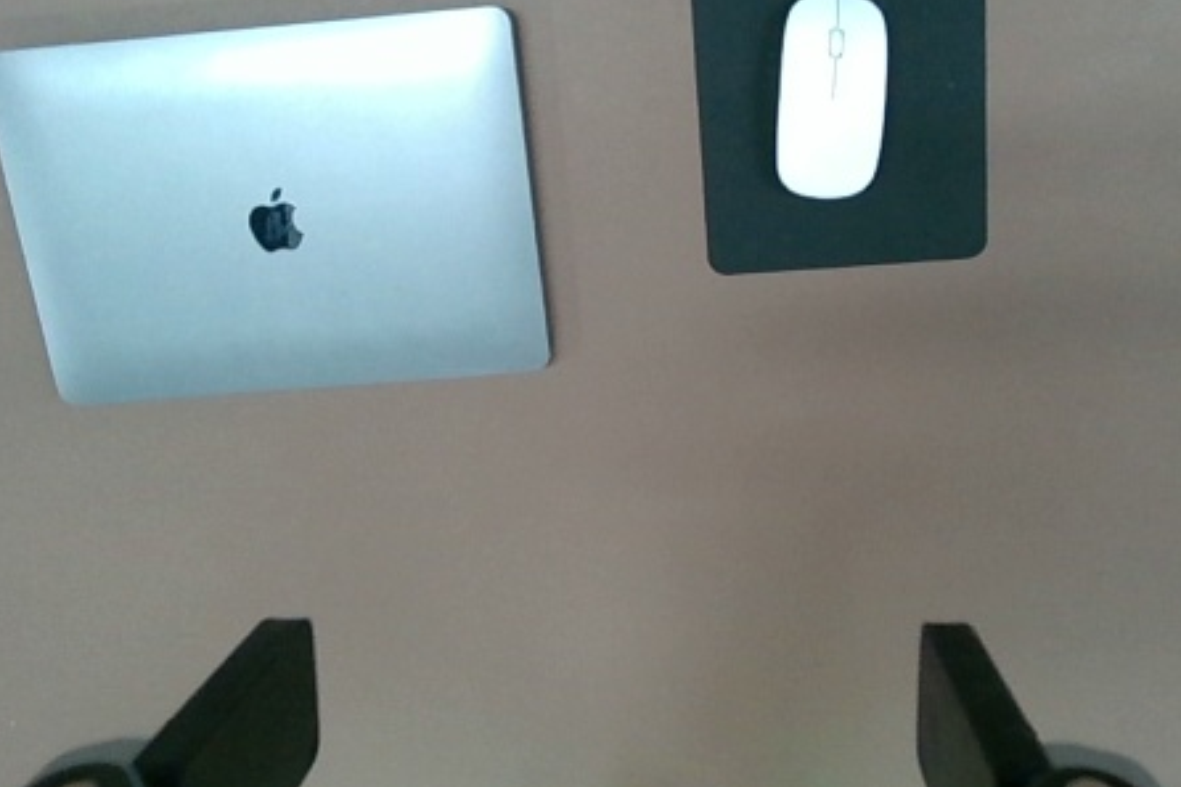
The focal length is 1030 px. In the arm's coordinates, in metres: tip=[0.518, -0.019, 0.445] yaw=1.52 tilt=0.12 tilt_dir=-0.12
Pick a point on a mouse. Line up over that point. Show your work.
Mouse: at (835, 62)
Spot straight below the gripper: (669, 234)
Gap right in the image ≈ 0.093 m
Gap up in the image ≈ 0.098 m
Image right, in the arm's axes = (cos(yaw), sin(yaw)) = (cos(1.52), sin(1.52)) = (0.051, 0.999)
Image up, in the arm's axes = (-sin(yaw), cos(yaw)) = (-0.999, 0.051)
Move = gap right × image right + gap up × image up = 0.093 × (0.051, 0.999) + 0.098 × (-0.999, 0.051) = (-0.093, 0.098) m
Target = tip + move = (0.518, -0.019) + (-0.093, 0.098) = (0.425, 0.079) m
Length of the move = √((-0.093)² + 0.098²) = 0.135 m
Lined up already (within 0.02 m)? 0.135 ≥ 0.02, so no
